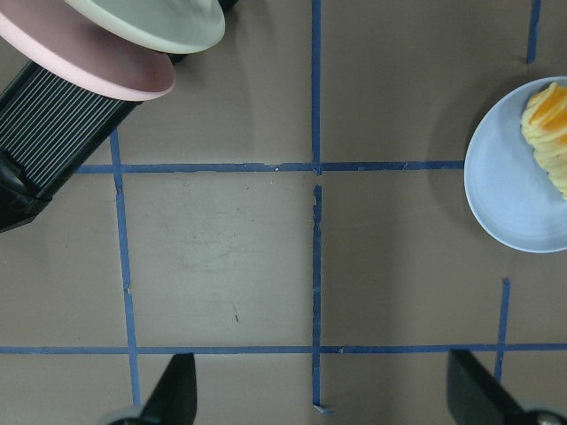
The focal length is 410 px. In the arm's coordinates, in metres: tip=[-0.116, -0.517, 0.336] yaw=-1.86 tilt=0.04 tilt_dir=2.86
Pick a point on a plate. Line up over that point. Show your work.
Plate: at (515, 201)
Going straight down, the gripper lands at: (297, 217)
Error right in the image ~ 0.264 m
Error up in the image ~ 0.015 m
Image right, in the arm's axes = (cos(yaw), sin(yaw)) = (cos(-1.86), sin(-1.86)) = (-0.285, -0.958)
Image up, in the arm's axes = (-sin(yaw), cos(yaw)) = (0.958, -0.285)
Move = error right * image right + error up * image up = 0.264 * (-0.285, -0.958) + 0.015 * (0.958, -0.285) = (-0.061, -0.257) m
Target = tip + move = (-0.116, -0.517) + (-0.061, -0.257) = (-0.177, -0.774) m
Distance to move = sqrt((-0.061)**2 + (-0.257)**2) = 0.264 m
Lined up already (within 0.02 m)? 0.264 >= 0.02, so no
